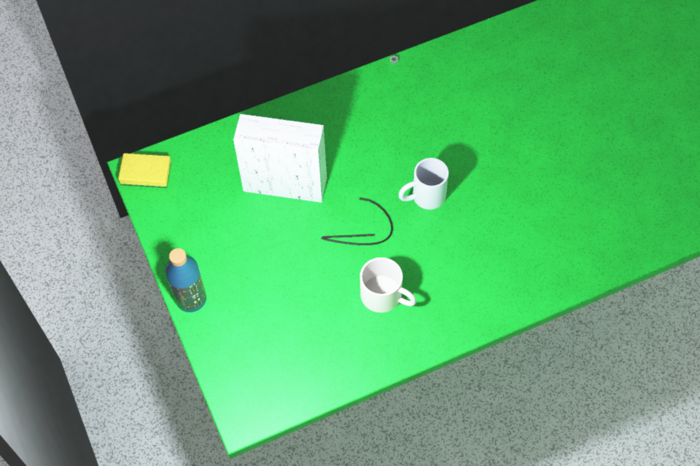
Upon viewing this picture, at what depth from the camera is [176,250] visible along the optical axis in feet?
7.23

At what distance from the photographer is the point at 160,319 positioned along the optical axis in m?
3.23

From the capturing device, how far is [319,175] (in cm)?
235.9

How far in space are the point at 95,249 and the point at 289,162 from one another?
3.843 feet

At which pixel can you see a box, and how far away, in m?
(281,157), 2.325 m

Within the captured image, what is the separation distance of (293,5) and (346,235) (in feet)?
2.49

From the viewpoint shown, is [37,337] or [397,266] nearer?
[397,266]

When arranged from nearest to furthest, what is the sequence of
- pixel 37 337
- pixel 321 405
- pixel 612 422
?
1. pixel 321 405
2. pixel 37 337
3. pixel 612 422

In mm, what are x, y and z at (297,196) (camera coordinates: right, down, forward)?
(-108, -74, 2453)

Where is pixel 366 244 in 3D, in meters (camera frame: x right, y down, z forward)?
(0.033, 0.023, 2.404)

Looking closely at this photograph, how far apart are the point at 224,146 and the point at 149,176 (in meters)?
0.17

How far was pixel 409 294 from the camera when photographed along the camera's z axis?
228.2 cm

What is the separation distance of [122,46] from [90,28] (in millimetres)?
112

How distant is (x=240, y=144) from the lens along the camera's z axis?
7.573 feet

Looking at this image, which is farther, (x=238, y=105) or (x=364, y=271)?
(x=238, y=105)

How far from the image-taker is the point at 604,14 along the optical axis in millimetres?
2670

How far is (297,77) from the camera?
124.97 inches

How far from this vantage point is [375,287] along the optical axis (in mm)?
2359
